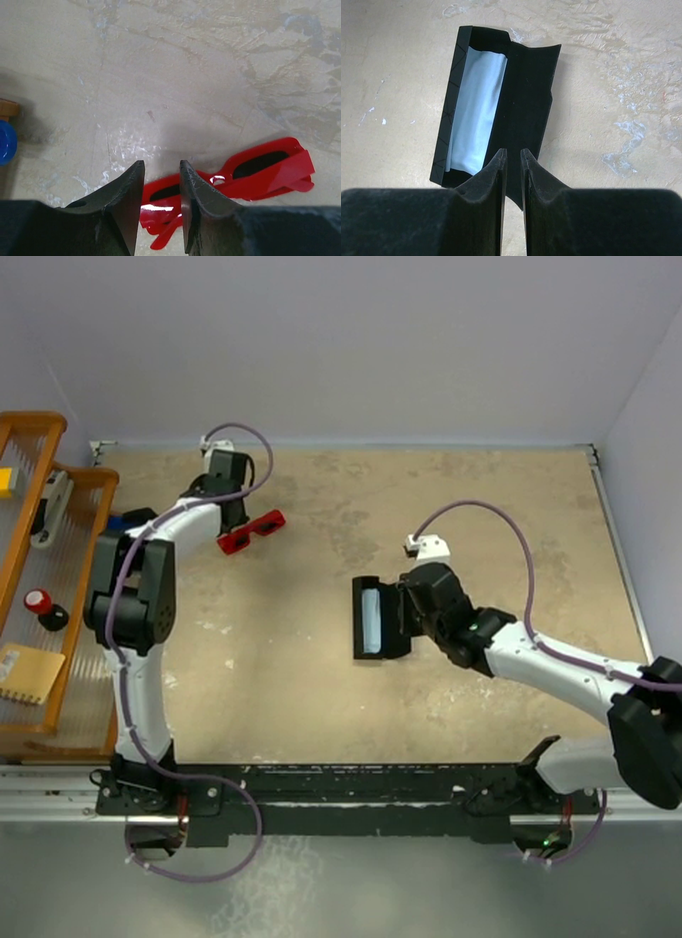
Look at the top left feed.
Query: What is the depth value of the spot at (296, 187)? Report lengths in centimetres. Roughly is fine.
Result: Roughly 16 cm.
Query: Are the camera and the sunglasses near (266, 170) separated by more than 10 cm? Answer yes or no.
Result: yes
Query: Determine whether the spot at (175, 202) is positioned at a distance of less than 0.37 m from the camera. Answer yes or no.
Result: yes
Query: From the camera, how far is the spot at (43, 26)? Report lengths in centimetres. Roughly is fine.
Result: Close to 19 cm.
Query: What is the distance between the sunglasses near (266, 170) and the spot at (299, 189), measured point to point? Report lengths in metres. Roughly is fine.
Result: Around 0.04 m.
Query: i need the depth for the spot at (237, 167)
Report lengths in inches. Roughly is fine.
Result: It's roughly 7 in from the lens.
